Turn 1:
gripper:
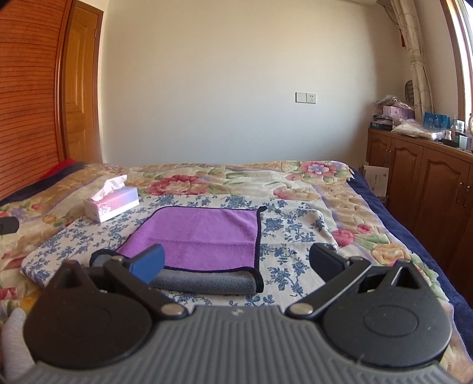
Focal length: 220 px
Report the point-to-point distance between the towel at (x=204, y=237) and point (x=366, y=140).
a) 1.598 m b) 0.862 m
a)
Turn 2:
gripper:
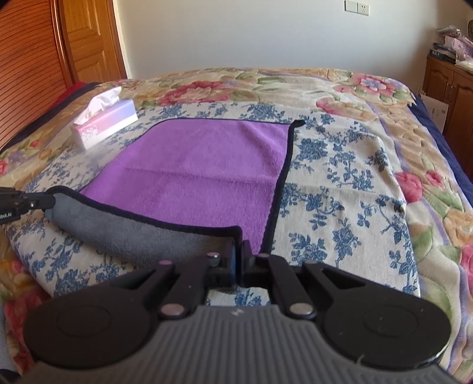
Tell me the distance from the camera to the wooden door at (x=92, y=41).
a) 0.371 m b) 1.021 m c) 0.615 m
b)
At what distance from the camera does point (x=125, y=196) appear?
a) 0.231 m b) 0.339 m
a)
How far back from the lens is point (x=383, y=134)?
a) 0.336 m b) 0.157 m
a)
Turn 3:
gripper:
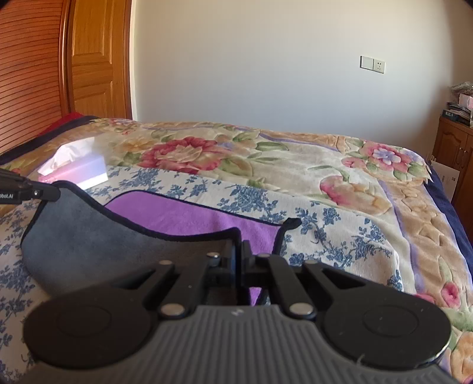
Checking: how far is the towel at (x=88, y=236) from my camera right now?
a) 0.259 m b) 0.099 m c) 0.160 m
c)
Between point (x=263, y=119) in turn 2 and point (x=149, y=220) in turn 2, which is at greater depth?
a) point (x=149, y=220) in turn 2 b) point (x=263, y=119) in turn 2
b)
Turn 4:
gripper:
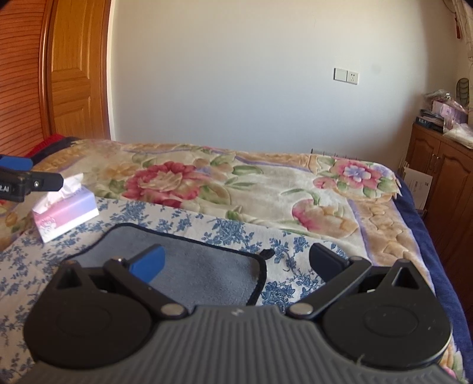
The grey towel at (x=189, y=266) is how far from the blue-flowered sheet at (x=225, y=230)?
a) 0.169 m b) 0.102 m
b)
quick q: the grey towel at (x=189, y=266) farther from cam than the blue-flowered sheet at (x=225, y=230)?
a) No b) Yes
a)
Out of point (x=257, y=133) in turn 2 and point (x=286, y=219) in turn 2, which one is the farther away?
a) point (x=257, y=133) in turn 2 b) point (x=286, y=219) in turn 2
a)
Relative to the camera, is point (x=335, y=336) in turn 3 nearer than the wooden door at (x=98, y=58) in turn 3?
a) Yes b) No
a)
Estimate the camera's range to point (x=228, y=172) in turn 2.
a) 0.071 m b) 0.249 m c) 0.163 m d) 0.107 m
b)
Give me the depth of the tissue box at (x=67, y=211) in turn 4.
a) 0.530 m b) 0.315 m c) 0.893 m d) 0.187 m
b)
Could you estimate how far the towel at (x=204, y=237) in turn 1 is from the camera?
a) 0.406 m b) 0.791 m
a)
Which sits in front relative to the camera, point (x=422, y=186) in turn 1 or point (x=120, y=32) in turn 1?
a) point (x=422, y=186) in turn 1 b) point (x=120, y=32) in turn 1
a)
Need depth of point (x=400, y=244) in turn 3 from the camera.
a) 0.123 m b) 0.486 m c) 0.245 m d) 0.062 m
c)
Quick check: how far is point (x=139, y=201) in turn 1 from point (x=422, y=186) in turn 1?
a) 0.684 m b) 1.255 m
b)
